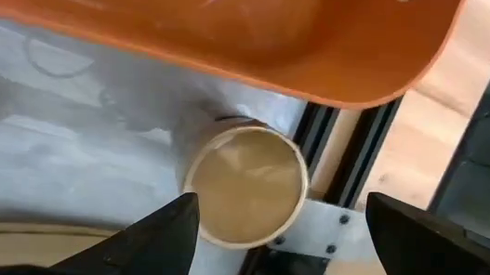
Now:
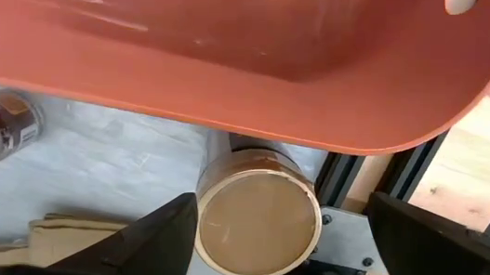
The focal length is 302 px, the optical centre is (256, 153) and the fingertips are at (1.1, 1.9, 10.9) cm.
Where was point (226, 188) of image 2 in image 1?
[209, 154]
